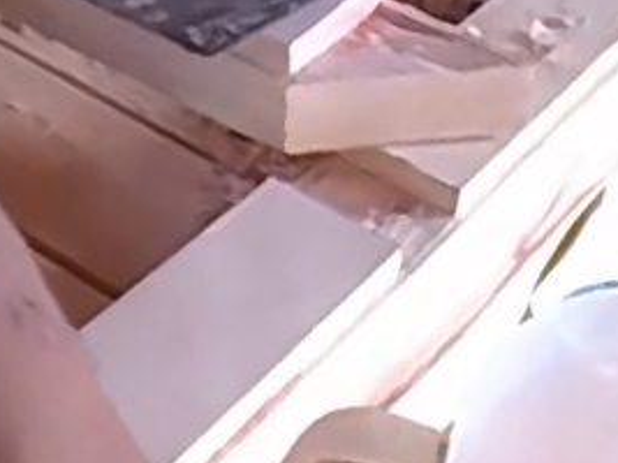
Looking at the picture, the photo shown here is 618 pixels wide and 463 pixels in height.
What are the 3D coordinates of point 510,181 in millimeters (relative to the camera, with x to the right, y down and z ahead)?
(74, -18, 514)

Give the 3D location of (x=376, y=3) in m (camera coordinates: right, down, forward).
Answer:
(0.024, -0.082, 0.497)

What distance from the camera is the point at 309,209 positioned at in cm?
47.7

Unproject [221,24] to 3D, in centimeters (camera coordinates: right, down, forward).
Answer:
(-2.9, -6.9, 46.6)

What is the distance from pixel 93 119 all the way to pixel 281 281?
0.519ft

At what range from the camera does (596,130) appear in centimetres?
57.1

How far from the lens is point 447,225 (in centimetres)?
49.2

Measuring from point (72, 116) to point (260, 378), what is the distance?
199mm

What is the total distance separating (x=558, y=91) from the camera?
0.525 meters

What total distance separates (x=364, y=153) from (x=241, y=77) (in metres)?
0.053

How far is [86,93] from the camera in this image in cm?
58.2

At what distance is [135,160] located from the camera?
554 mm

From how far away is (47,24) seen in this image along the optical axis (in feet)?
1.769

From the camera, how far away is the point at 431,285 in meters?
0.491

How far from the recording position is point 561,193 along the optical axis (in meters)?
0.570
